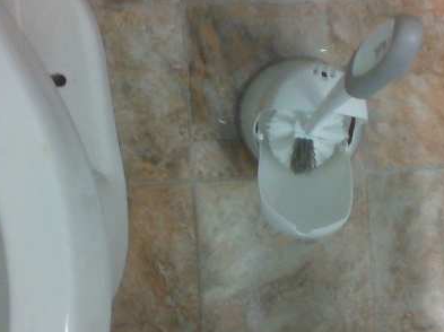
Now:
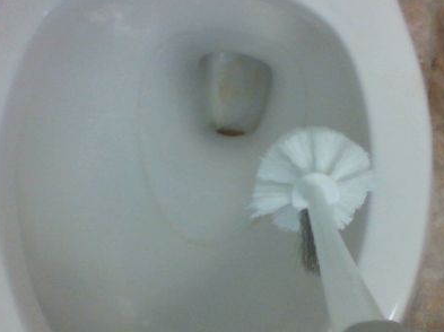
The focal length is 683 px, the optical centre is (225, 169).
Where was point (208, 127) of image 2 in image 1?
out of view
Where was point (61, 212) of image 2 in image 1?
out of view
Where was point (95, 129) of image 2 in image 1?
out of view
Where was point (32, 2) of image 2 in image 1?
out of view
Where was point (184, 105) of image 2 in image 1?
out of view
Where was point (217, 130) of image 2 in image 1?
out of view
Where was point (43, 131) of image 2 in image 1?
out of view
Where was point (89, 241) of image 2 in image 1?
out of view
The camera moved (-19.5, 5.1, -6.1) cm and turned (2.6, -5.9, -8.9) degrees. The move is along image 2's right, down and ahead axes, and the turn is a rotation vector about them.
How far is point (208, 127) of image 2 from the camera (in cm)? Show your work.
Same point in image 1: out of view, so can't triangulate
Depth by eye ≈ 72.1 cm
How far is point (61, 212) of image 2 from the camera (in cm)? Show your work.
Same point in image 1: out of view, so can't triangulate
Depth by eye ≈ 56.3 cm
